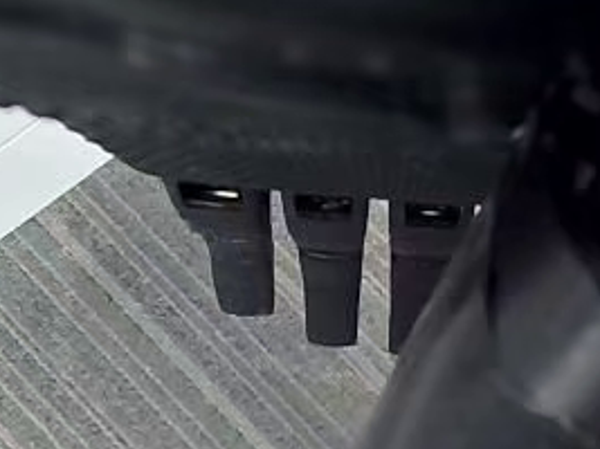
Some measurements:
camera range to the point at 450,147 = 6.5 cm.
estimated depth of the point at 64,346 = 59.8 cm.
the point at 205,385 z distance from camera = 57.4 cm.
further back: the point at 538,169 or the point at 30,414 = The point at 30,414.
depth to the point at 300,432 = 55.1 cm.
depth reading for the point at 156,288 = 61.4 cm.
